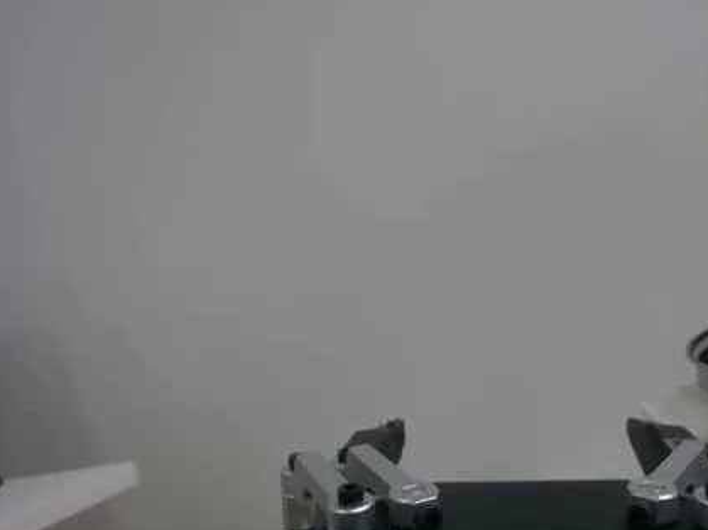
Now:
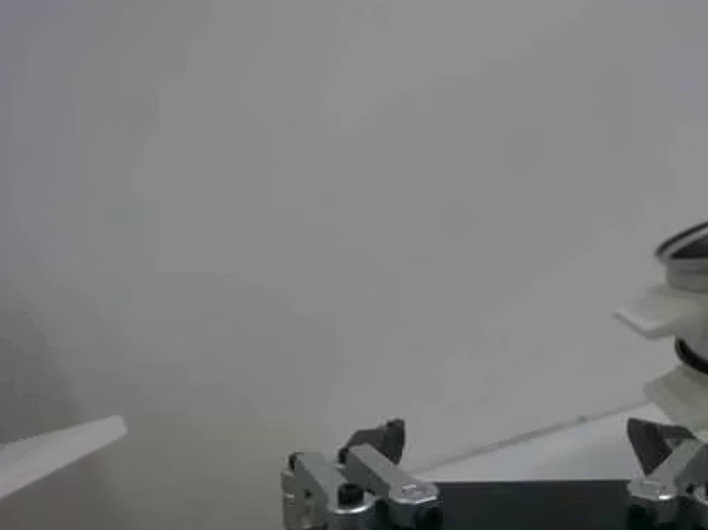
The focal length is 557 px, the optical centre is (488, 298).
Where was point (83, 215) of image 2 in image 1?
[122, 253]
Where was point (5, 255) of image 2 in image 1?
[43, 287]
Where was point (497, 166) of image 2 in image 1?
[528, 235]
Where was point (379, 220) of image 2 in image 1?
[407, 280]
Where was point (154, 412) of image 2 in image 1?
[167, 453]
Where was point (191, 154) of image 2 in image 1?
[231, 203]
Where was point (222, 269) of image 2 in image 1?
[249, 316]
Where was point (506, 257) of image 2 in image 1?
[530, 326]
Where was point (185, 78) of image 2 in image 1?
[233, 131]
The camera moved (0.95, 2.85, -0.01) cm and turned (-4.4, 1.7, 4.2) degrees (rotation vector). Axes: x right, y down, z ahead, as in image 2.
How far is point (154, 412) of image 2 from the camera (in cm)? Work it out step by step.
Same point in image 1: (167, 453)
Lens distortion: small
Without the rotation = (167, 453) rotated by (4.4, -1.7, -4.2) degrees = (162, 434)
Disparity in y = 434 - 412 = 22 px
Pixels from centre = 434 - 298 = 136 px
Depth = (focal length · move down - pixels from centre · move ahead) / disparity = (557 · 2.85 - 136 · (-0.01)) / 22 = (1587.45 - (-1.36)) / 22 = 1588.81 / 22 = 72.2 cm
